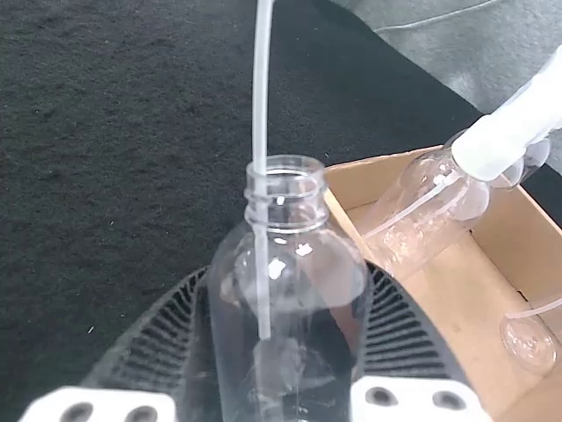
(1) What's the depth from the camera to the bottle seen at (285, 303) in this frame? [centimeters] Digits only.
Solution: 9.8
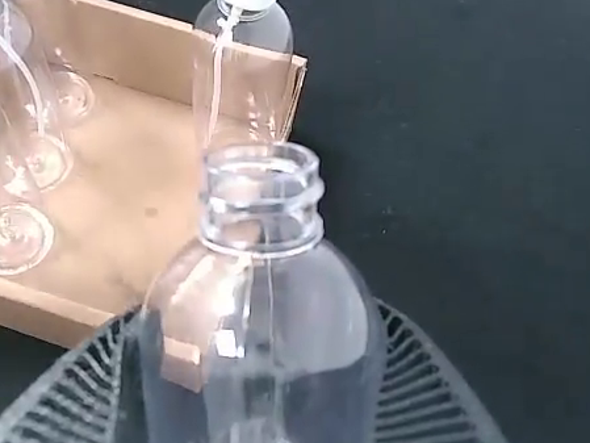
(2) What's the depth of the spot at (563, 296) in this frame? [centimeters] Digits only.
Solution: 27.5
